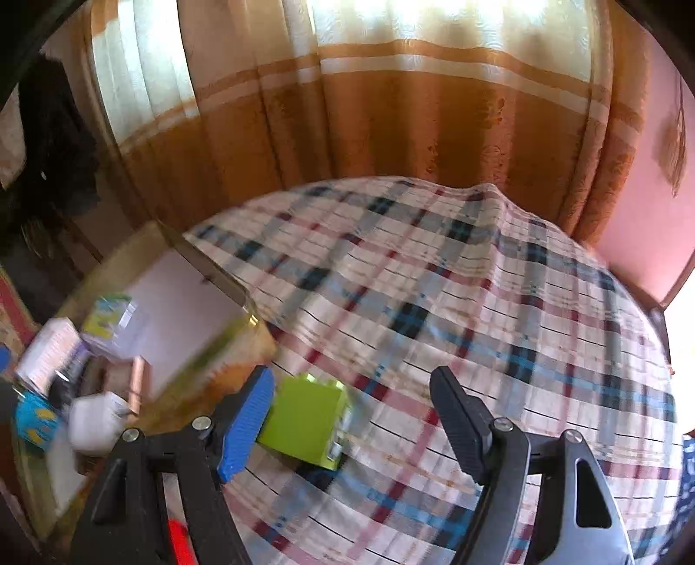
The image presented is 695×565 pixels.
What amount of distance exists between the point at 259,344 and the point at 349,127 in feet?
1.642

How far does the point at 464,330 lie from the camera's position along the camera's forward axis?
0.165m

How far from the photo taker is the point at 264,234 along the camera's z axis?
25.1 centimetres

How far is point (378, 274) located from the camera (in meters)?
0.205

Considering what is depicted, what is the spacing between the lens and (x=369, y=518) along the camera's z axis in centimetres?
10.1

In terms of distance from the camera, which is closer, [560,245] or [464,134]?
[560,245]

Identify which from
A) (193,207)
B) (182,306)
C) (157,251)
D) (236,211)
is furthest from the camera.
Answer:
(193,207)

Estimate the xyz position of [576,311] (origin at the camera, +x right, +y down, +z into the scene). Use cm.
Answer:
(17.4, 1.0, 15.2)

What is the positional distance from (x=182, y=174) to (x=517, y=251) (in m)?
1.047

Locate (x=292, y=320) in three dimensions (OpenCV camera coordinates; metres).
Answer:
(-0.041, 0.015, 0.185)

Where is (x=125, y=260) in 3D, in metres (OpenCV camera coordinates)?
(-0.236, -0.041, 0.203)

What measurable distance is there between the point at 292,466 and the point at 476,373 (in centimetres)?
12.0

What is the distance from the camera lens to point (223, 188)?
0.595 metres

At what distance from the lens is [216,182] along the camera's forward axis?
28.83 inches

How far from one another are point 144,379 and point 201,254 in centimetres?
10.1

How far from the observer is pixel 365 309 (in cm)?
18.7

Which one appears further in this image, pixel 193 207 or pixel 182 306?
pixel 193 207

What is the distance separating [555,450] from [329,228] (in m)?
0.237

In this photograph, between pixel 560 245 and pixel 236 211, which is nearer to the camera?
pixel 560 245

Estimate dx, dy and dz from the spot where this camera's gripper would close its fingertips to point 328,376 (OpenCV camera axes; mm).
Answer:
(-15, 10, 28)

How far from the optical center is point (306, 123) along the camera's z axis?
49.8 cm

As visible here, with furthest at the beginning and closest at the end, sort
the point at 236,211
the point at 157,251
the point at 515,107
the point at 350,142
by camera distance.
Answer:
1. the point at 350,142
2. the point at 515,107
3. the point at 236,211
4. the point at 157,251

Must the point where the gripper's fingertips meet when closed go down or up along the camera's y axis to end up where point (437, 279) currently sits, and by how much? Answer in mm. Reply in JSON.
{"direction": "up", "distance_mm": 51}

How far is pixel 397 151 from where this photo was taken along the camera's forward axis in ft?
1.581

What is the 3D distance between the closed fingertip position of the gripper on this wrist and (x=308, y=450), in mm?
44

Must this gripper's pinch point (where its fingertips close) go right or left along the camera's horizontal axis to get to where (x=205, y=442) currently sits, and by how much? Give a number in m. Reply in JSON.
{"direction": "left", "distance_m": 0.043}

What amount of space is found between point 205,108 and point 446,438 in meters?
0.708
